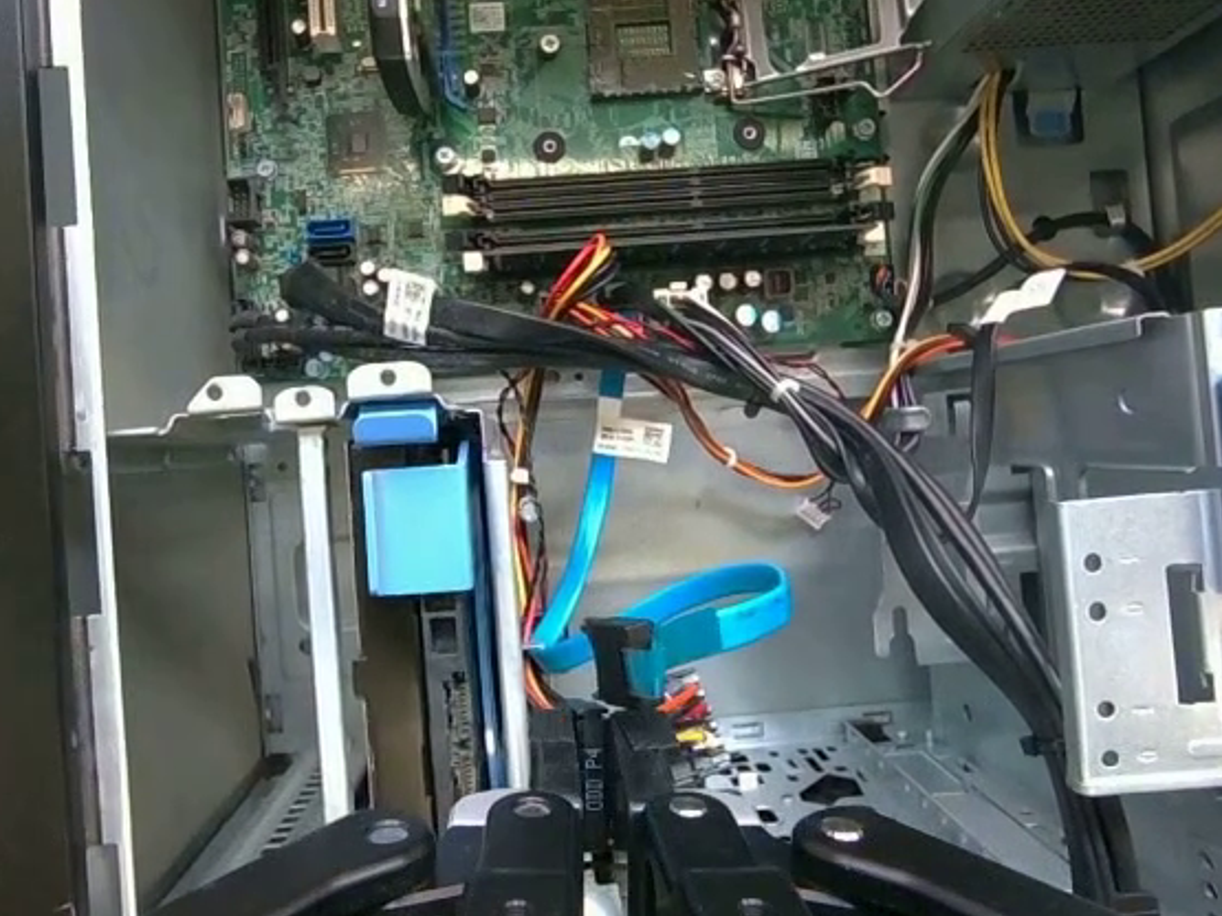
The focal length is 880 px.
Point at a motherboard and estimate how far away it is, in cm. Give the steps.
Position in the image: (483, 73)
Opposite edges: (225, 113), (879, 113)
Span in the image = 879 - 225 = 654 px
Actual span: about 24.3 cm
Distance from the camera = focal length * actual span / span in the image = 880 * 24.3 / 654 = 32.7 cm
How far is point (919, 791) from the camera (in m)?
0.27
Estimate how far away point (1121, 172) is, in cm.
33.7
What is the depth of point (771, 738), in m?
0.33
